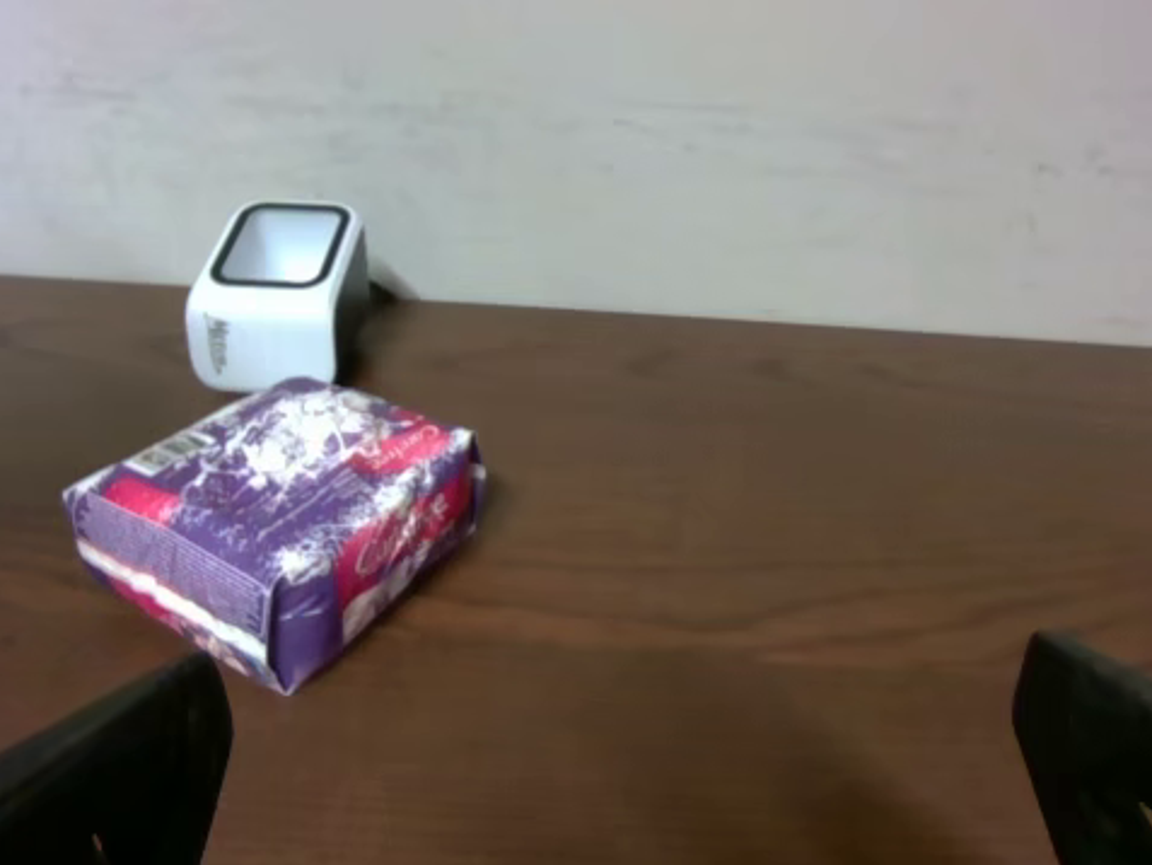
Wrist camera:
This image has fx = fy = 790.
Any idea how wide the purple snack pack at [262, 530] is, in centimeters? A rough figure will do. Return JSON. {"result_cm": 12}
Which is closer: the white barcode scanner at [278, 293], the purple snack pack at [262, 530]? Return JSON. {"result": "purple snack pack"}
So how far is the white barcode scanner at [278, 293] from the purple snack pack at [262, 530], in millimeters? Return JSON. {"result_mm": 218}
